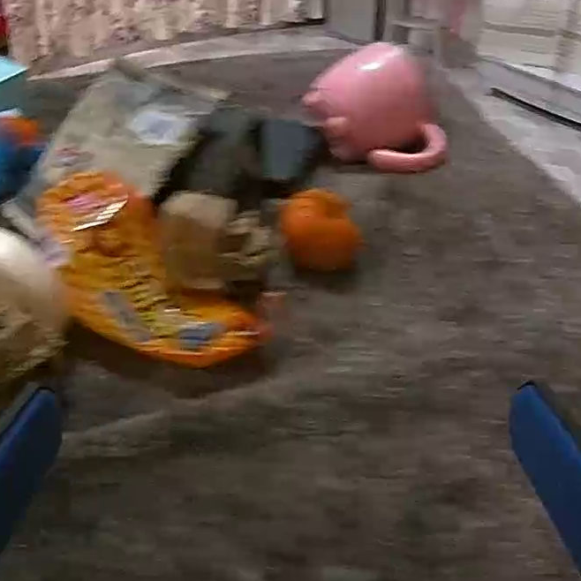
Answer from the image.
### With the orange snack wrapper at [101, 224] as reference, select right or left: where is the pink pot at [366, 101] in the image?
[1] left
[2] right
[2]

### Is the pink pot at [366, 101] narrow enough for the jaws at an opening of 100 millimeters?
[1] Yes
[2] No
[1]

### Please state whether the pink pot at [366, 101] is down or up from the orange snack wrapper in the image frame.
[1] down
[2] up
[2]

